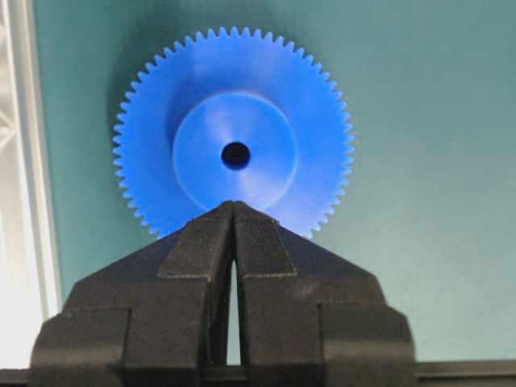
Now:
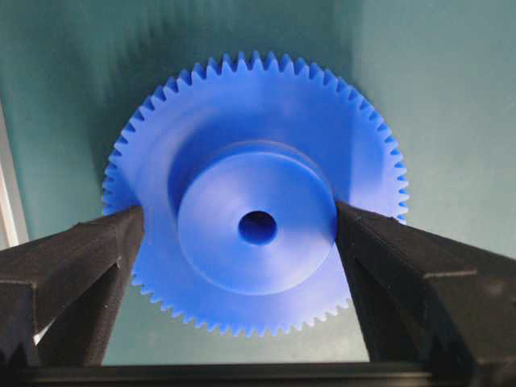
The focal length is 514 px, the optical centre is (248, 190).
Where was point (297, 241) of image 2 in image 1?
[268, 167]
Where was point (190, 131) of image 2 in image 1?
[184, 82]
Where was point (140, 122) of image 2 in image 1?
[146, 76]
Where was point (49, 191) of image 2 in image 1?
[70, 142]
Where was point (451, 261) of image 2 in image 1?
on the gripper
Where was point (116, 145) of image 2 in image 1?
[127, 94]
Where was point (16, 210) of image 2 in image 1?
[43, 154]
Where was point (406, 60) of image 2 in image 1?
[345, 36]
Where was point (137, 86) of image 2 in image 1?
[144, 56]
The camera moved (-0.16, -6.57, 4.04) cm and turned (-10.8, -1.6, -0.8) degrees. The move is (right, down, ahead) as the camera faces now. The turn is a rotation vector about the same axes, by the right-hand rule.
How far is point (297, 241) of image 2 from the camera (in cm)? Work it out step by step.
In image 1: (268, 167)
Lens distortion: small
Without the rotation = (268, 167) rotated by (10.8, 1.6, 0.8) degrees = (284, 68)
Parallax in y = 68 - 241 = -173 px
Pixels from centre = 68 - 190 = -122 px
Depth = (focal length * move down - pixels from centre * move ahead) / parallax = (514 * (-6.57) - (-122) * 4.04) / (-173) = (-3376.98 - (-492.88)) / (-173) = -2884.1 / (-173) = 16.7 cm
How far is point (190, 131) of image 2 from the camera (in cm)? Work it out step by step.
In image 1: (184, 82)
Lens distortion: small
Without the rotation = (184, 82) rotated by (10.8, 1.6, 0.8) degrees = (197, -25)
Parallax in y = -25 - 131 = -156 px
Pixels from centre = -25 - 190 = -215 px
Depth = (focal length * move down - pixels from centre * move ahead) / parallax = (514 * (-6.57) - (-215) * 4.04) / (-156) = (-3376.98 - (-868.6)) / (-156) = -2508.38 / (-156) = 16.1 cm
